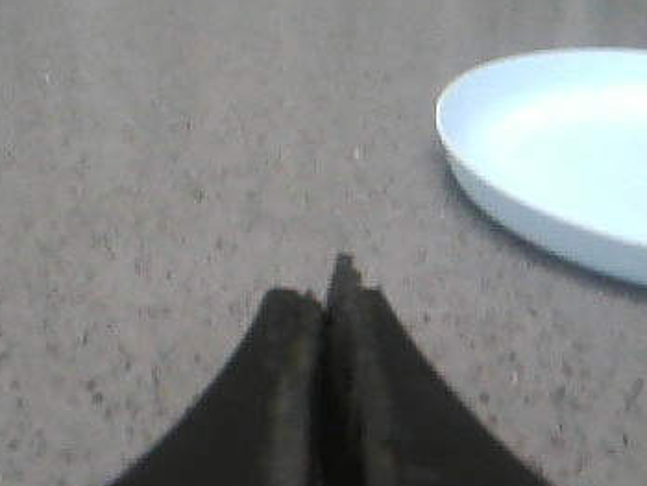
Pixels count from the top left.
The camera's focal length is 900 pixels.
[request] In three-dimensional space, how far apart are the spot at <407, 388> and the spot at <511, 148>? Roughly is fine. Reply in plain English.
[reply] The real-world distance between the spot at <407, 388> and the spot at <511, 148> is approximately 294mm.
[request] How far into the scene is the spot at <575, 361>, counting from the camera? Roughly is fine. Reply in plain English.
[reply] From where the picture was taken, the spot at <575, 361> is about 253mm away.
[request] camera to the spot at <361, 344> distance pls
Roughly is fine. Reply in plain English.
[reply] The depth at the spot at <361, 344> is 102mm.
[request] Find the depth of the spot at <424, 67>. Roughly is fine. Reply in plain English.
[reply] Measured from the camera, the spot at <424, 67> is 463mm away.
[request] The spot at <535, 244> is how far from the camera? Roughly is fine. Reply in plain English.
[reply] Along the camera's viewing axis, the spot at <535, 244> is 303mm out.
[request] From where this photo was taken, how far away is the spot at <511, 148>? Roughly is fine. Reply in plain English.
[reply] The distance from the camera to the spot at <511, 148> is 374mm.
